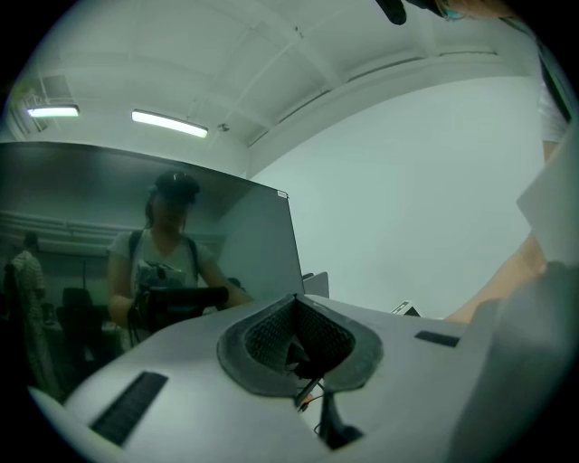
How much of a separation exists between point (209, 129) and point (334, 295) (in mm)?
3710

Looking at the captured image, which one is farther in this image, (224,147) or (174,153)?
(224,147)

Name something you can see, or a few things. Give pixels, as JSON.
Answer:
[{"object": "screen", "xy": [135, 262]}]

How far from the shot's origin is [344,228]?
134.6cm

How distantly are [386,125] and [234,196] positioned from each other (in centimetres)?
167.2

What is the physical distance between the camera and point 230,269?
0.444 feet

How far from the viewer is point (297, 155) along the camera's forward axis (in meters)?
1.825

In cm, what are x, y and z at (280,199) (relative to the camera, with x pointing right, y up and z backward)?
(-2.1, 5.0, -23.3)

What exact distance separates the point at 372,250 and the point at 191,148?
339.8cm

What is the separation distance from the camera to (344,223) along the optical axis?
53.07 inches

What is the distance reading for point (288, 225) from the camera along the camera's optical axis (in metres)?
0.229

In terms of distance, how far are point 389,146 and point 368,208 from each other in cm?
65.5

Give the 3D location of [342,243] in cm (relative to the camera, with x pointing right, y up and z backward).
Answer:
(50.6, -15.7, -134.9)

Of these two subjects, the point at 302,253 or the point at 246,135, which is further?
the point at 246,135

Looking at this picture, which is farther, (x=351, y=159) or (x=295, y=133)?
(x=295, y=133)

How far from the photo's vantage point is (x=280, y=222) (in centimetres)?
21.7

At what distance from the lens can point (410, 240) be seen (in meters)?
0.936

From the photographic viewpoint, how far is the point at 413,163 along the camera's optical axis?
895mm
